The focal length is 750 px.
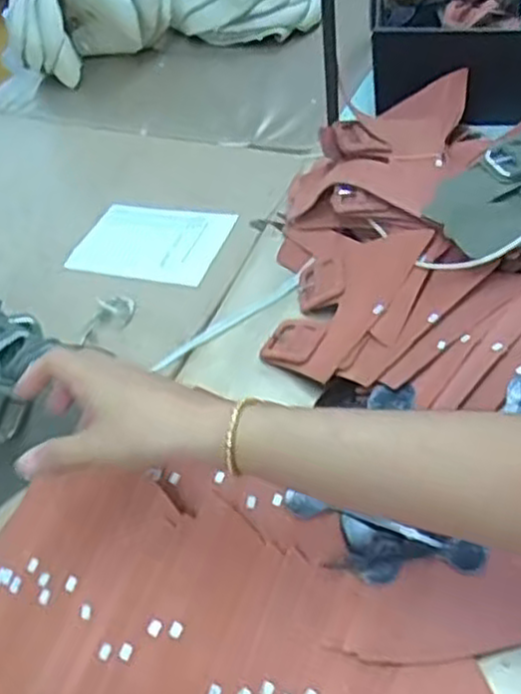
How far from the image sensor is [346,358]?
0.602m

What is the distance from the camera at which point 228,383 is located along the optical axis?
62.4 cm

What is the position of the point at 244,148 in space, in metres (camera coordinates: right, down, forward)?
(-0.018, -0.228, 0.853)

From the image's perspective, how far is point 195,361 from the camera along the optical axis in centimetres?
64.1

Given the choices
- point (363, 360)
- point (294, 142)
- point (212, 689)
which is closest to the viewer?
point (212, 689)

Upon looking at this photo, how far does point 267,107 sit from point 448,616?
72.5cm

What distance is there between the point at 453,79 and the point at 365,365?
13.17 inches

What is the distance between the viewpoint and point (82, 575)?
511 millimetres

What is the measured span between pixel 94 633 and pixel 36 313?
34.4cm

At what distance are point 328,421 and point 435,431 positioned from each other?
59mm

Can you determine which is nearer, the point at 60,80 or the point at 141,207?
the point at 141,207

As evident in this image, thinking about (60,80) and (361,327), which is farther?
(60,80)

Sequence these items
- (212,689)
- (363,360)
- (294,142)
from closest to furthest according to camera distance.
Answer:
1. (212,689)
2. (363,360)
3. (294,142)

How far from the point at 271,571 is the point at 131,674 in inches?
3.94

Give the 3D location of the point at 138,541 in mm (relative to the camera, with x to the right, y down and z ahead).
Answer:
(-80, 128, 517)

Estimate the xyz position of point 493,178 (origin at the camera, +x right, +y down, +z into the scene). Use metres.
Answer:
(0.203, -0.146, 0.632)

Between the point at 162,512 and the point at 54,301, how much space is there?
293 millimetres

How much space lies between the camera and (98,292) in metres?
0.727

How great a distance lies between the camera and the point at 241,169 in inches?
32.67

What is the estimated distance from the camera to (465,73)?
72.4 centimetres

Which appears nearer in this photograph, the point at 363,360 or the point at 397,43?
the point at 363,360

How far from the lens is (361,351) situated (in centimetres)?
59.9

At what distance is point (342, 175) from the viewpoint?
665 mm
